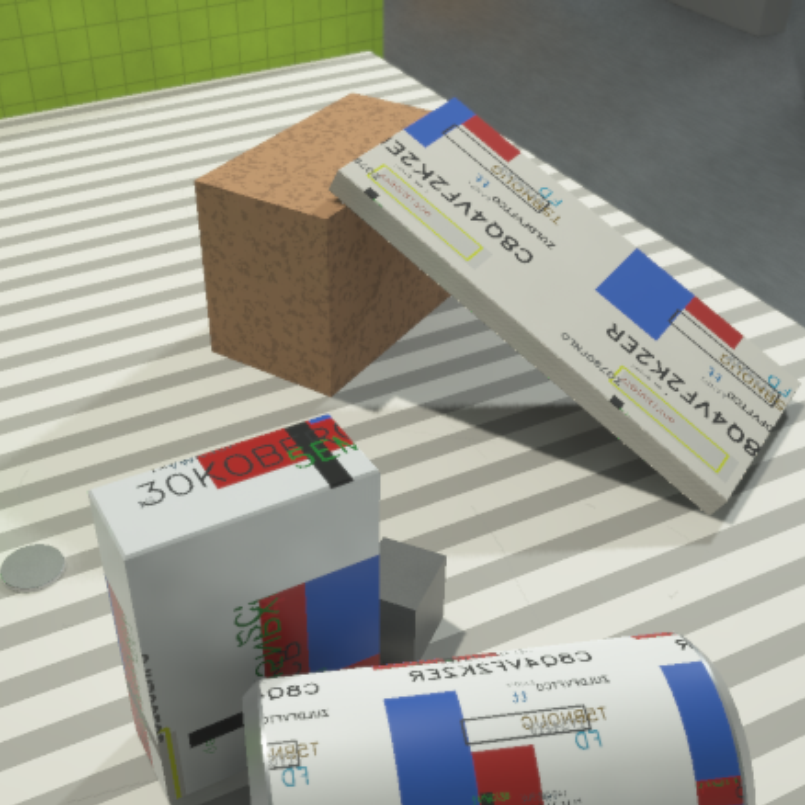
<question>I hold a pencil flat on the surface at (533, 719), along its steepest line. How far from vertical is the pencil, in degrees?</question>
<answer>79</answer>
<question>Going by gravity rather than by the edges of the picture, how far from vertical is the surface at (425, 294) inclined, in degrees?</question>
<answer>0</answer>
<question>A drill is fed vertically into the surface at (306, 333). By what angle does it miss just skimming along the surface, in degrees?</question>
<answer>0</answer>
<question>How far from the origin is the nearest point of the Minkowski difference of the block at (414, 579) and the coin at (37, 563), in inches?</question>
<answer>4</answer>
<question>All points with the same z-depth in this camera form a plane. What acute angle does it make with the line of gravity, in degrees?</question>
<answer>36</answer>
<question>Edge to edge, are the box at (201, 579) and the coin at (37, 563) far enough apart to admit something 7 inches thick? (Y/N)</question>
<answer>N</answer>
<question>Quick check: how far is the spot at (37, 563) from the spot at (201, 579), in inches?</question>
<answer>6</answer>
